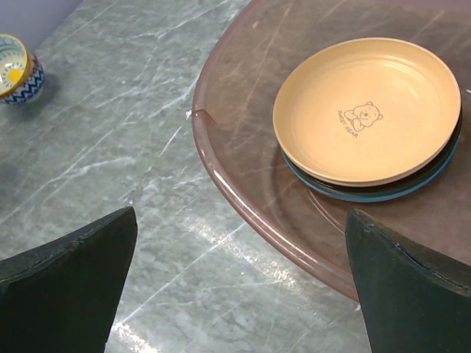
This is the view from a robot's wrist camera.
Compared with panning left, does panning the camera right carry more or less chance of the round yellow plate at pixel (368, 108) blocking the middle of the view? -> More
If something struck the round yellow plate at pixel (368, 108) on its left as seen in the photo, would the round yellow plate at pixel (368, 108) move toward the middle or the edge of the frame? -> The edge
